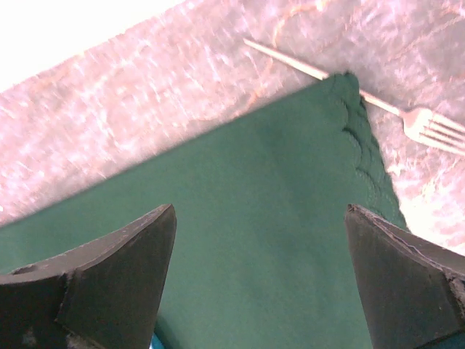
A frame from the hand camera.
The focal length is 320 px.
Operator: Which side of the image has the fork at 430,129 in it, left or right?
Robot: right
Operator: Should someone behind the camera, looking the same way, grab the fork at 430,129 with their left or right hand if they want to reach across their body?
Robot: left
